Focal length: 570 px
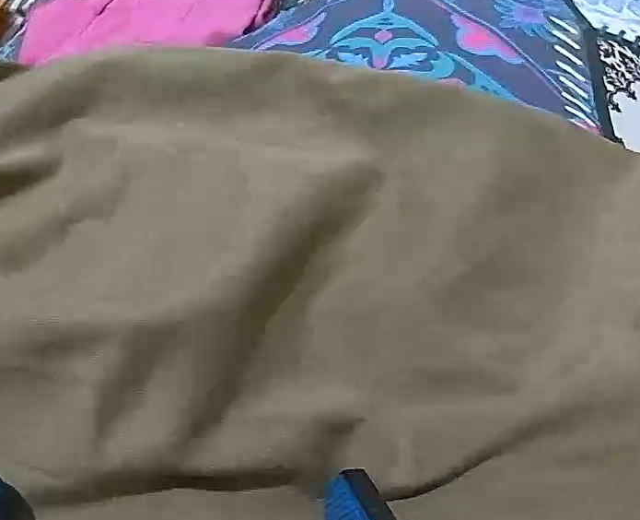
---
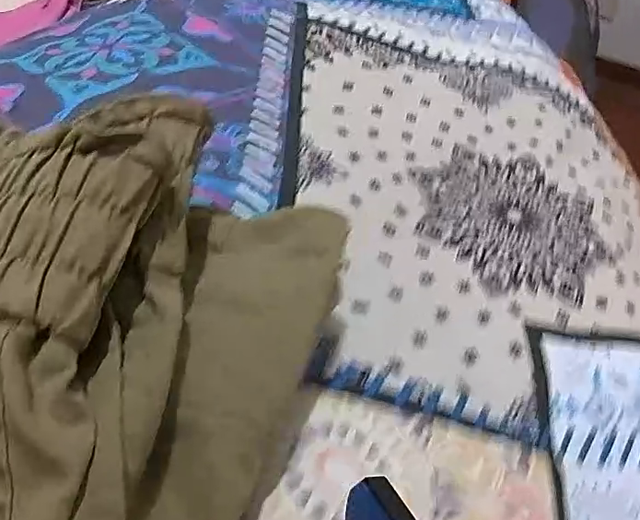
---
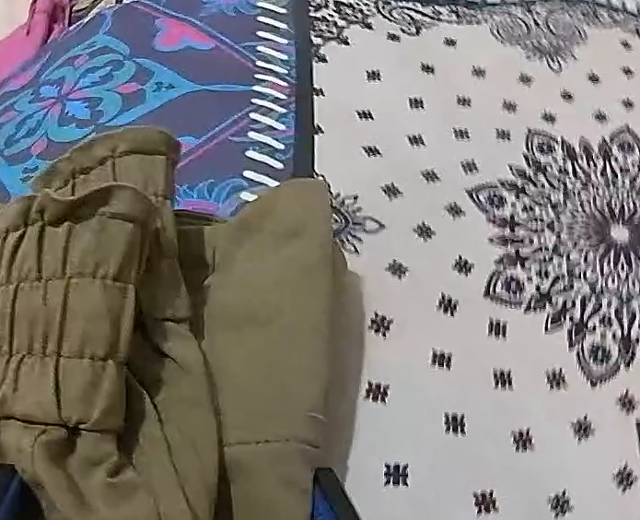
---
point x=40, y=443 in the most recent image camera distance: 104 millimetres.
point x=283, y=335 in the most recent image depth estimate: 132 millimetres.
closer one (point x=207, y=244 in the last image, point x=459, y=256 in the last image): Point x=207, y=244 in the last image.
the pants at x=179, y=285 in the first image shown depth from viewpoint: 121 millimetres.
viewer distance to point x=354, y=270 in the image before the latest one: 216 millimetres.
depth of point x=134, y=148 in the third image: 152 millimetres.
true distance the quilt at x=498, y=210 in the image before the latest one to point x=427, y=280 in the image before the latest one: 68 millimetres.
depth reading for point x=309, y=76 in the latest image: 231 millimetres.
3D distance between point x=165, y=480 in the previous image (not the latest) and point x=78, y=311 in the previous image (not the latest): 44 millimetres.
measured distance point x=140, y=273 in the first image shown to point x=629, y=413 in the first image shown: 116 millimetres.
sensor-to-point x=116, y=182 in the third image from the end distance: 136 millimetres.
